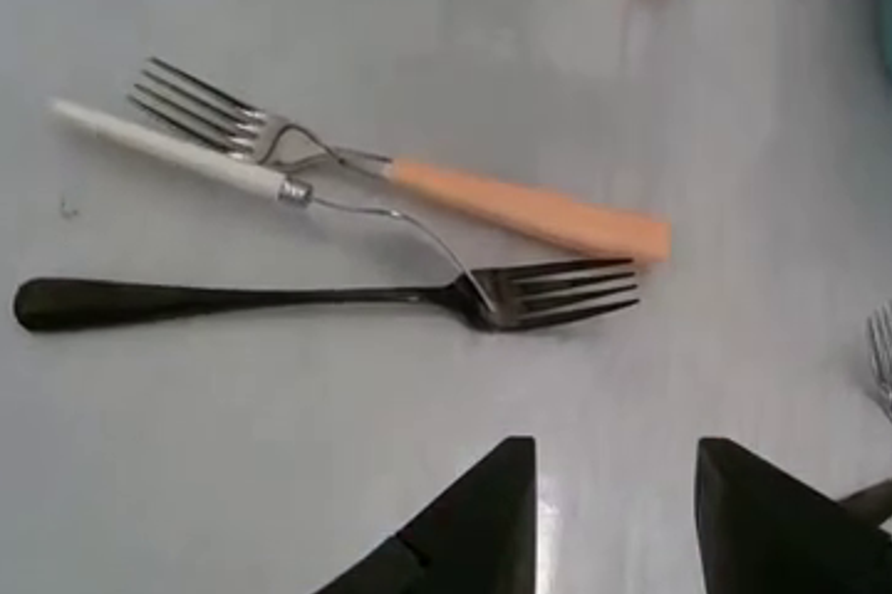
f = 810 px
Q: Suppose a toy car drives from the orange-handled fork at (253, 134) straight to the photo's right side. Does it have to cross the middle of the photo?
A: Yes
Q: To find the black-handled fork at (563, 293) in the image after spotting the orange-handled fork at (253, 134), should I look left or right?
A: Right
